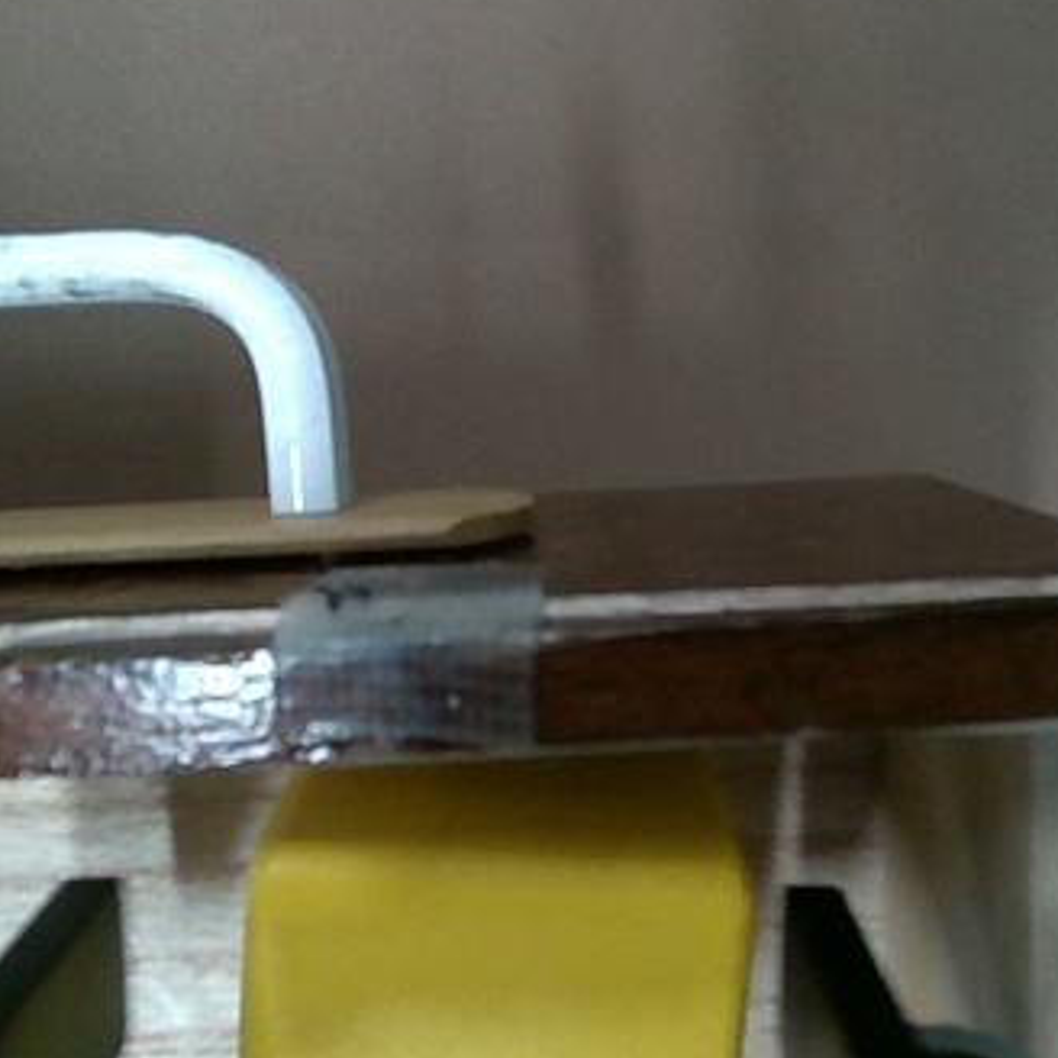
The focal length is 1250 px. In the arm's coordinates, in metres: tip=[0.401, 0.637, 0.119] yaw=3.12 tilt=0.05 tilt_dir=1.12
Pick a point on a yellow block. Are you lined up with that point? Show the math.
Yellow block: pixel (498, 949)
Spot straight below the gripper: (464, 927)
Gap right in the image ~ 0.007 m
Gap up in the image ~ 0.019 m
Image right, in the arm's axes = (cos(yaw), sin(yaw)) = (cos(3.12), sin(3.12)) = (-1.000, 0.022)
Image up, in the arm's axes = (-sin(yaw), cos(yaw)) = (-0.022, -1.000)
Move = gap right * image right + gap up * image up = 0.007 * (-1.000, 0.022) + 0.019 * (-0.022, -1.000) = (-0.007, -0.019) m
New position = tip + move = (0.401, 0.637) + (-0.007, -0.019) = (0.394, 0.618) m
Distance to move = sqrt((-0.007)**2 + (-0.019)**2) = 0.02025 m
Lined up (within 0.02 m)? 0.02025 >= 0.02, so no
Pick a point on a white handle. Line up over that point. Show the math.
White handle: pixel (69, 266)
Spot straight below the gripper: (464, 927)
Gap right in the image ~ -0.037 m
Gap up in the image ~ 0.086 m
Image right, in the arm's axes = (cos(yaw), sin(yaw)) = (cos(3.12), sin(3.12)) = (-1.000, 0.022)
Image up, in the arm's axes = (-sin(yaw), cos(yaw)) = (-0.022, -1.000)
Move = gap right * image right + gap up * image up = -0.037 * (-1.000, 0.022) + 0.086 * (-0.022, -1.000) = (0.035, -0.087) m
New position = tip + move = (0.401, 0.637) + (0.035, -0.087) = (0.436, 0.550) m
Distance to move = sqrt(0.035**2 + (-0.087)**2) = 0.094 m
Lined up already (within 0.02 m)? 0.094 >= 0.02, so no
